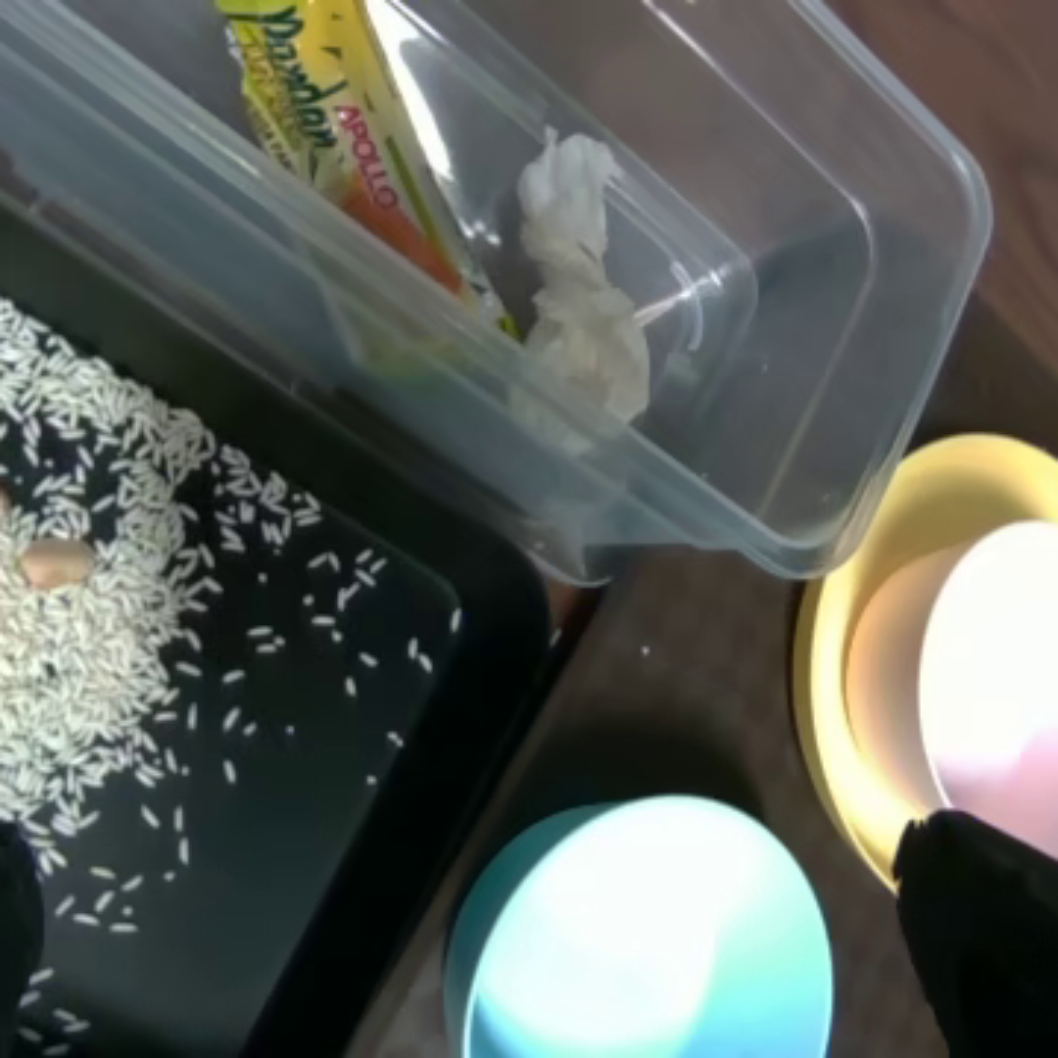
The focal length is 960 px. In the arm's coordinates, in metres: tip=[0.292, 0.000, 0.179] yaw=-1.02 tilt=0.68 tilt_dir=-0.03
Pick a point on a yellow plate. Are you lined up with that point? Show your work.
Yellow plate: pixel (980, 483)
Where the gripper would land, going straight down: (183, 709)
Offset right in the image ≈ 0.296 m
Offset up in the image ≈ 0.081 m
Image right, in the arm's axes = (cos(yaw), sin(yaw)) = (cos(-1.02), sin(-1.02)) = (0.523, -0.852)
Image up, in the arm's axes = (-sin(yaw), cos(yaw)) = (0.852, 0.523)
Move = offset right × image right + offset up × image up = 0.296 × (0.523, -0.852) + 0.081 × (0.852, 0.523) = (0.224, -0.210) m
New position = tip + move = (0.292, 0.000) + (0.224, -0.210) = (0.516, -0.210) m
Length of the move = √(0.224² + (-0.210)²) = 0.307 m
Lined up (within 0.02 m)? 0.307 ≥ 0.02, so no
